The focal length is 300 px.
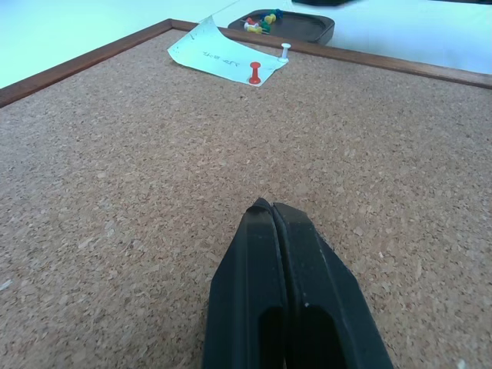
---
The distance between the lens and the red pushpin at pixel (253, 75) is 20.3 cm.
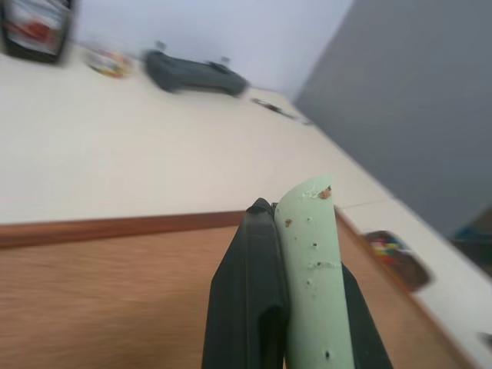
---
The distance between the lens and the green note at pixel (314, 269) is 6.3 cm.
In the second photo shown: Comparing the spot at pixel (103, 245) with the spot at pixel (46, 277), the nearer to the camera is the spot at pixel (46, 277).
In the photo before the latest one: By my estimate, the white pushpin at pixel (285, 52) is 23.2 cm from the camera.
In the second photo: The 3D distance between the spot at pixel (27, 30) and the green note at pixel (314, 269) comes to 48.1 cm.
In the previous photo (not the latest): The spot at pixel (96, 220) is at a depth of 11.9 cm.
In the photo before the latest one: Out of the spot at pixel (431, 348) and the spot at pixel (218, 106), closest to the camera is the spot at pixel (431, 348).
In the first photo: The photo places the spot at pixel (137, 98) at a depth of 19.0 cm.
